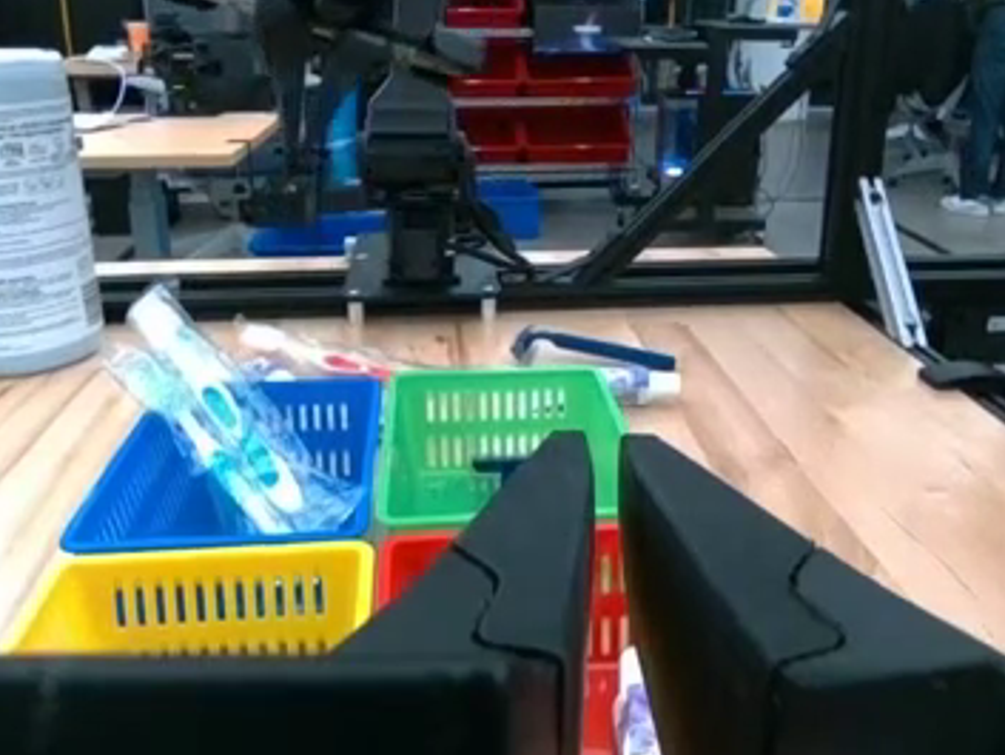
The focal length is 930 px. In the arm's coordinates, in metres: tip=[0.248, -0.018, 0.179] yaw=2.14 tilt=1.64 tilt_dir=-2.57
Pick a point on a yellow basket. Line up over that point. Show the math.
Yellow basket: at (260, 599)
Spot straight below the gripper: below the image
Gap right in the image: about -0.104 m
Gap up in the image: about 0.194 m
Image right, in the arm's axes = (cos(yaw), sin(yaw)) = (cos(2.14), sin(2.14)) = (-0.539, 0.842)
Image up, in the arm's axes = (-sin(yaw), cos(yaw)) = (-0.842, -0.539)
Move = gap right * image right + gap up * image up = -0.104 * (-0.539, 0.842) + 0.194 * (-0.842, -0.539) = (-0.107, -0.192) m
New position = tip + move = (0.248, -0.018) + (-0.107, -0.192) = (0.141, -0.210) m
Length of the move = sqrt((-0.107)^2 + (-0.192)^2) = 0.220 m
Lined up before moving (within 0.02 m)? 0.220 >= 0.02, so no
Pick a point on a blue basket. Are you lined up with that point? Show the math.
Blue basket: at (158, 508)
Spot straight below the gripper: below the image
Gap right in the image: about -0.168 m
Gap up in the image: about 0.266 m
Image right, in the arm's axes = (cos(yaw), sin(yaw)) = (cos(2.14), sin(2.14)) = (-0.539, 0.842)
Image up, in the arm's axes = (-sin(yaw), cos(yaw)) = (-0.842, -0.539)
Move = gap right * image right + gap up * image up = -0.168 * (-0.539, 0.842) + 0.266 * (-0.842, -0.539) = (-0.133, -0.285) m
New position = tip + move = (0.248, -0.018) + (-0.133, -0.285) = (0.115, -0.303) m
Length of the move = sqrt((-0.133)^2 + (-0.285)^2) = 0.315 m
Lined up (within 0.02 m)? 0.315 >= 0.02, so no
